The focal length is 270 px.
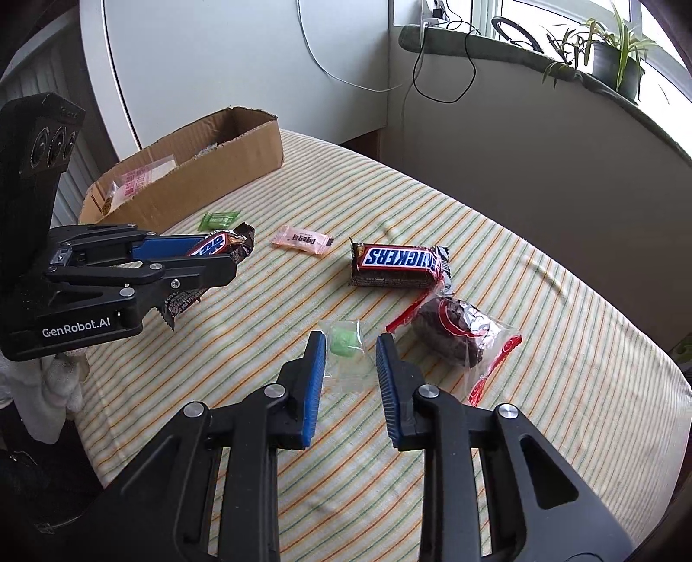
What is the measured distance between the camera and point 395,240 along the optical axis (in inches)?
8.53

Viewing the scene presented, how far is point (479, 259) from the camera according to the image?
20.2 centimetres

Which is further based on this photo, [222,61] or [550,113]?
[550,113]

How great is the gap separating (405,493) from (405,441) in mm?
81

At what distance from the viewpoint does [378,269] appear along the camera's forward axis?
0.584ft

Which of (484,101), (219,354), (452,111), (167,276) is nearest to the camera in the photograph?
(167,276)

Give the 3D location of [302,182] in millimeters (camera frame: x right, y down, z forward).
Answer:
(-48, -99, 278)

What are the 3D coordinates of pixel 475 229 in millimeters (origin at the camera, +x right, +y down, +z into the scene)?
(119, -41, 224)

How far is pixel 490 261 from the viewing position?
20.0 centimetres

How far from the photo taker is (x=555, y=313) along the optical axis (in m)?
0.16

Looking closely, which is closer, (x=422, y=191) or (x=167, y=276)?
(x=167, y=276)

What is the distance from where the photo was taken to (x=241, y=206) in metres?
0.26

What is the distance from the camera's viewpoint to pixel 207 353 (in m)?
0.16

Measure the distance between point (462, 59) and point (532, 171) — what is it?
297mm

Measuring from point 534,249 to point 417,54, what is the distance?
570 millimetres

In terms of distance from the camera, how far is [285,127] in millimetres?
488

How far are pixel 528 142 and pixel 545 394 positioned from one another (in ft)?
1.74

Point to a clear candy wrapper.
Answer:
(346,350)
